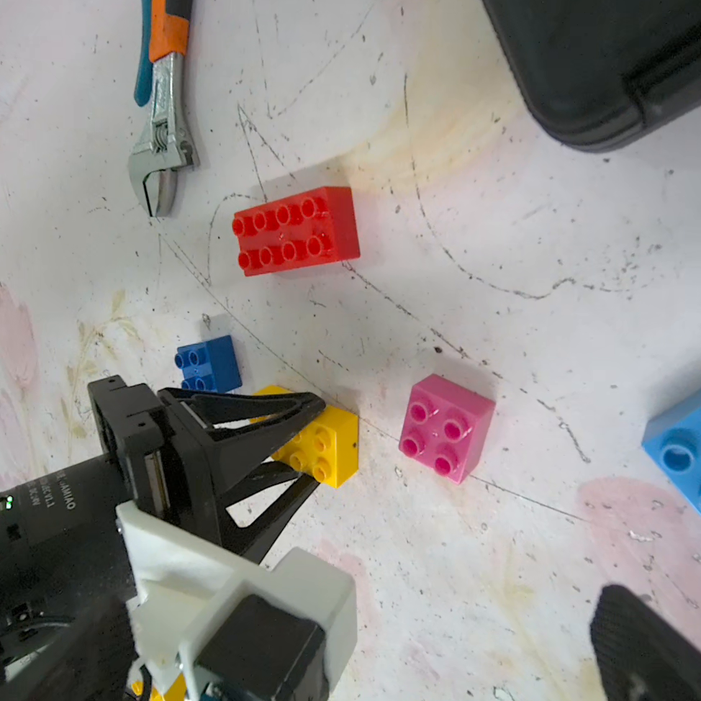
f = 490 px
> A scan reads the image's pixels row by row starting from the bottom. Which does it reach first, the red oblong brick near (296, 229) or the small dark blue brick near (210, 363)?
1: the red oblong brick
2: the small dark blue brick
2: the small dark blue brick
> Switching sharp focus from the pink square brick near (445, 425) to the small dark blue brick near (210, 363), should the focus distance move farther or nearer?
1: nearer
2: farther
2: farther
> To separate the yellow brick near (337, 436) from the pink square brick near (445, 425) by inserting the gripper between them, on which side of the yellow brick near (337, 436) does it enter in the image, left or right?
1: left
2: right
2: right
> A speaker who always confuses left and right asks for 'the right one' of the small dark blue brick near (210, 363) and the yellow brick near (337, 436) in this picture. Which do they actually want, the small dark blue brick near (210, 363) or the yellow brick near (337, 436)?
1: the small dark blue brick
2: the yellow brick
1: the small dark blue brick
> If the pink square brick near (445, 425) were turned to face away from the small dark blue brick near (210, 363), which way would it face in the image, left or right?
1: left
2: right
2: right
> If the photo were rotated 90 degrees clockwise, which would be further left: the small dark blue brick near (210, 363) or the red oblong brick near (296, 229)?
1: the small dark blue brick
2: the red oblong brick
1: the small dark blue brick
